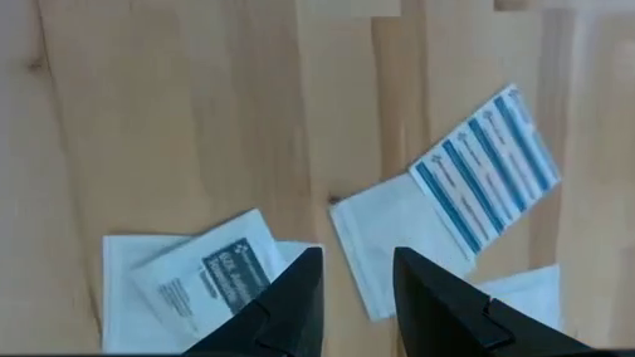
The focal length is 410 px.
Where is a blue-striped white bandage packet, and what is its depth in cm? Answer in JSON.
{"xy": [485, 175], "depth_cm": 19.6}
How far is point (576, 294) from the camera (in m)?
0.229
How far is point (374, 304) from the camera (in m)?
0.197
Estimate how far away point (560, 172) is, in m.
0.206
